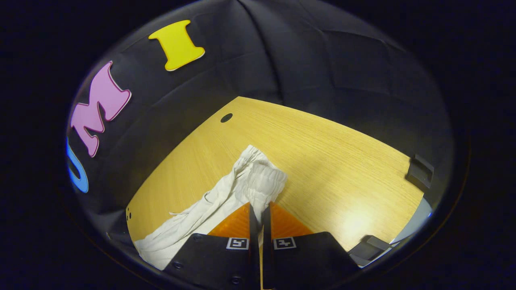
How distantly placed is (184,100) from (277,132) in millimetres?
423

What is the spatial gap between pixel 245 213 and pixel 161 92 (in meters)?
0.542

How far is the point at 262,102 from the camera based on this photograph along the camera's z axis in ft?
1.576

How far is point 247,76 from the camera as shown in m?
0.551

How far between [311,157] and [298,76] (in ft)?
1.713

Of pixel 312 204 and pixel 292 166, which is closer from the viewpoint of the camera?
pixel 312 204

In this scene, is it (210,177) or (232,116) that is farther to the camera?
(232,116)

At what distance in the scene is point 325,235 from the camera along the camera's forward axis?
5.9 centimetres

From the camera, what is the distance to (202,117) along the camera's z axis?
55.1 centimetres

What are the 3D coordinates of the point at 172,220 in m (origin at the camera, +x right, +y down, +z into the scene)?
(-0.216, 0.205, 0.222)

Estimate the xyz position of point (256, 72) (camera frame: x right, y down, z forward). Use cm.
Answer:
(-1.3, -43.0, 54.3)

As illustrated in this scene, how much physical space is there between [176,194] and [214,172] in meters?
0.162

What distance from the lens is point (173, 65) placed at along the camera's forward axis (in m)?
0.307

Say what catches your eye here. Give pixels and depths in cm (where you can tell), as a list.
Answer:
- elastic waist [264,181]
- cloth [189,229]: 18.5 cm

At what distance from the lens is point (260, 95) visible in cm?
63.7

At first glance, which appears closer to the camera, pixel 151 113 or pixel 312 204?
pixel 312 204

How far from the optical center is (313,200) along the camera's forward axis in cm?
18.2

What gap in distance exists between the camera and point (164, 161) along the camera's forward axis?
499 mm
